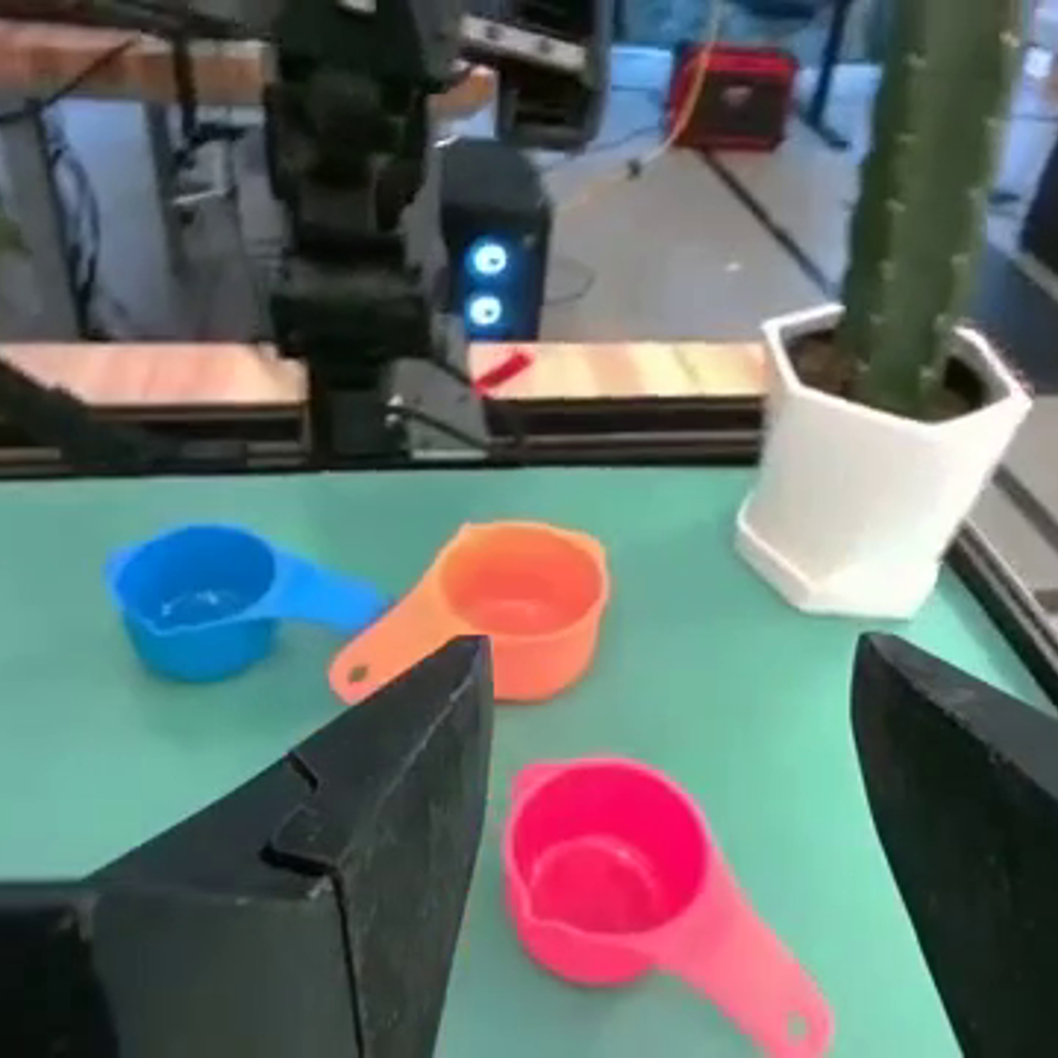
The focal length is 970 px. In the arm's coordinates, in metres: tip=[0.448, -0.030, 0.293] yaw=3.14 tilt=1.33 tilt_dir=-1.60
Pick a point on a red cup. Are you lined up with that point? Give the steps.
Red cup: pixel (609, 862)
Spot straight below the gripper: below the image
Gap right in the image ≈ 0.018 m
Gap up in the image ≈ 0.176 m
Image right, in the arm's axes = (cos(yaw), sin(yaw)) = (cos(3.14), sin(3.14)) = (-1.000, 0.002)
Image up, in the arm's axes = (-sin(yaw), cos(yaw)) = (-0.002, -1.000)
Move = gap right * image right + gap up * image up = 0.018 * (-1.000, 0.002) + 0.176 * (-0.002, -1.000) = (-0.018, -0.176) m
Goal = tip + move = (0.448, -0.030) + (-0.018, -0.176) = (0.430, -0.206) m
Distance to move = sqrt((-0.018)^2 + (-0.176)^2) = 0.177 m
Lined up (within 0.02 m)? 0.177 >= 0.02, so no
